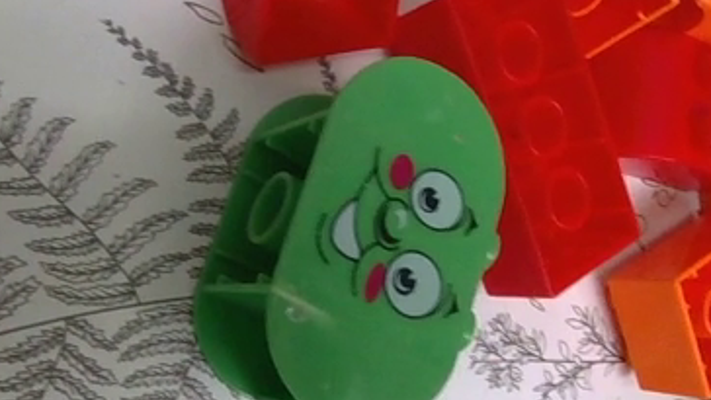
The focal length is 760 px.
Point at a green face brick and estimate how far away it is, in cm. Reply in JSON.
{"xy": [354, 250], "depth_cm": 12.1}
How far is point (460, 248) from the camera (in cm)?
13.2
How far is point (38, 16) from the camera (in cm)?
12.8
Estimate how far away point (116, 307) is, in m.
0.134
